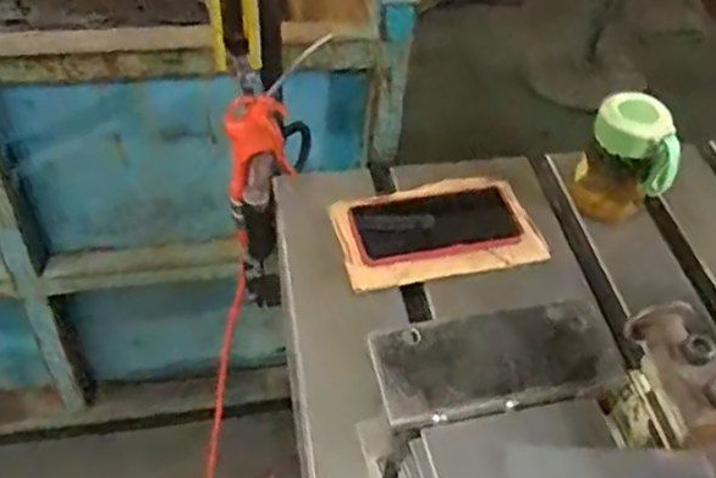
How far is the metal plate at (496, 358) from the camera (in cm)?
52.0
